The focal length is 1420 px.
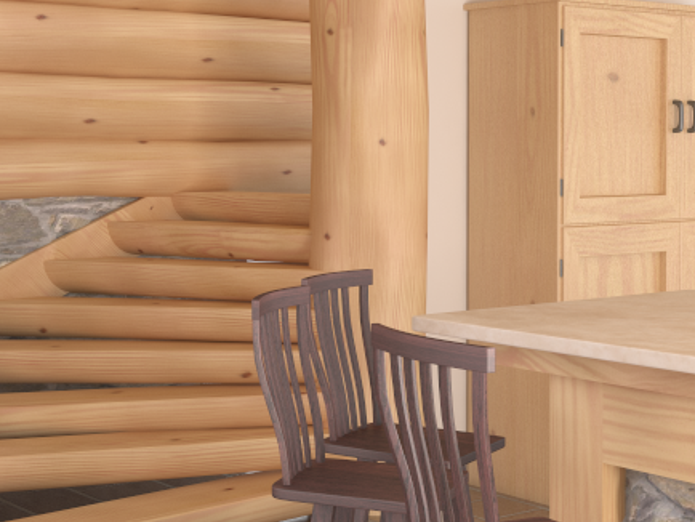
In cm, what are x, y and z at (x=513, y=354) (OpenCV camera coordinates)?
(41, 23, 365)

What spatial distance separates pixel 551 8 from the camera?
22.2 ft

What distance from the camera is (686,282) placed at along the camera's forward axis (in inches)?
294

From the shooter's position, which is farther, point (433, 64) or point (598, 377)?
point (433, 64)

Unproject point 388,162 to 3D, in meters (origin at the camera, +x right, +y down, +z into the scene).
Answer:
(0.19, -0.46, 6.64)

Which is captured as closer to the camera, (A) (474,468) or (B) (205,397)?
(B) (205,397)

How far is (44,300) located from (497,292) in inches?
87.8

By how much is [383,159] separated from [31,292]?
1.92 m

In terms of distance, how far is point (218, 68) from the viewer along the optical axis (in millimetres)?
7659

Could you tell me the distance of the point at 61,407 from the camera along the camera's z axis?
6.17 m

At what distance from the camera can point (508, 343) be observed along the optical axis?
3.53 m

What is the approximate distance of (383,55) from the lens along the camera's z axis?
6.56 meters

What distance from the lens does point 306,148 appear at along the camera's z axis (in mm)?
8112

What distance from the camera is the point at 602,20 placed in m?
6.92

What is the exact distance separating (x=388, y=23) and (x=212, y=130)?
149 cm

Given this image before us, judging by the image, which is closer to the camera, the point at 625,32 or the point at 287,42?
the point at 625,32

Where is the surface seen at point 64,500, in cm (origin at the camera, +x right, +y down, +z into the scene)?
(-135, 115, 678)

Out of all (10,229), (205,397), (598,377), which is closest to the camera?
(598,377)

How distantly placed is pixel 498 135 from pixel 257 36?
155 centimetres

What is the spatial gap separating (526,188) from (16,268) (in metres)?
2.53

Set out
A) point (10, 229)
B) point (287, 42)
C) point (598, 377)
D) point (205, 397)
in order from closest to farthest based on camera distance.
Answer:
point (598, 377)
point (205, 397)
point (10, 229)
point (287, 42)

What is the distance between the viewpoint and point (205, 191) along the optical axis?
770 cm

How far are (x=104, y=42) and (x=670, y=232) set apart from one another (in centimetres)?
300
